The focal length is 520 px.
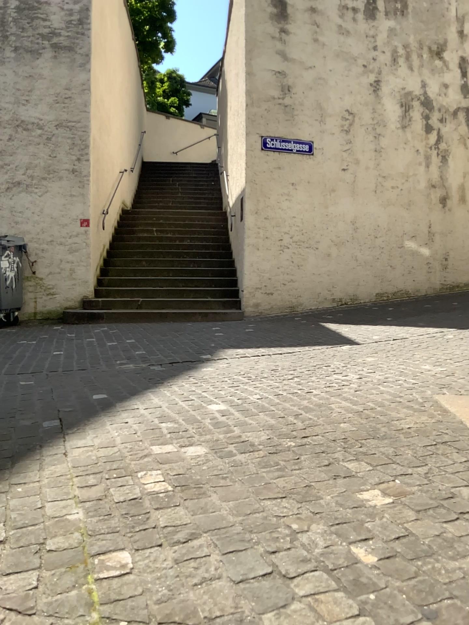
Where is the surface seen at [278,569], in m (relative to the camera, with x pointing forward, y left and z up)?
(1.30, -0.11, -0.65)

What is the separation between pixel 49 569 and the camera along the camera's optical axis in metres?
1.30

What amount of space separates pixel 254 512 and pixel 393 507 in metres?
0.44

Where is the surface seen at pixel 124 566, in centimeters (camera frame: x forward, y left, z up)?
(131, 28, -65)

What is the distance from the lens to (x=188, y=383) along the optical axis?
3.49 m

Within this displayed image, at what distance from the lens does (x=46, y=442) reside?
219 cm

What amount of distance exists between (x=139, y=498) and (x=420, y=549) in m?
0.86

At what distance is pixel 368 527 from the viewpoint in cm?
150

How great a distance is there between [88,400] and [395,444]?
5.69 ft

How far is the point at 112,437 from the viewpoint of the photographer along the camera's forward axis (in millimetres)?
2268

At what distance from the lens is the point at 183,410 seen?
108 inches

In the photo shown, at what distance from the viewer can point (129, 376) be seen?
3818 mm

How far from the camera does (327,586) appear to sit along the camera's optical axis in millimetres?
1235

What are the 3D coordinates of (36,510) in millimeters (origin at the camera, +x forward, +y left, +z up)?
(1598, 613, -615)

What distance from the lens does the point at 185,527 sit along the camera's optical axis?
1502mm

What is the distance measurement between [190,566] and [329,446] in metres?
0.99
